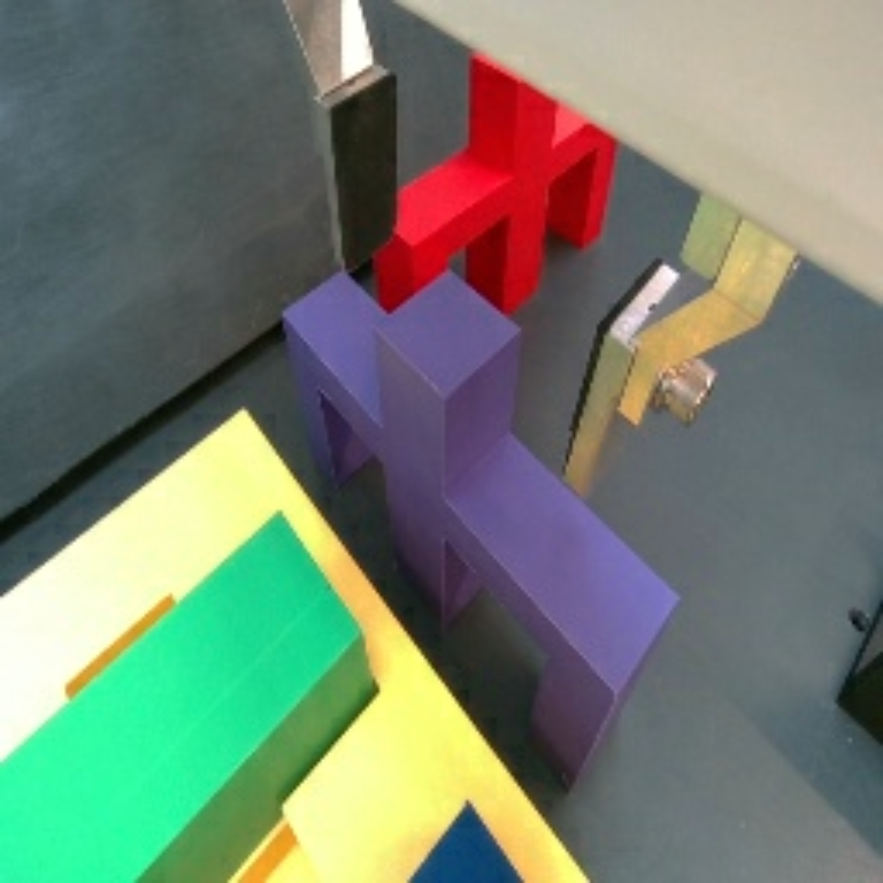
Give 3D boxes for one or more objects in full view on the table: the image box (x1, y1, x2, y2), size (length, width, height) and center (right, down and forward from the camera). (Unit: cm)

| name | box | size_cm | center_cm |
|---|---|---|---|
| purple block | [283, 272, 676, 783] | [15.2, 3.1, 10.0] | [0.1, 1.1, 19.0] |

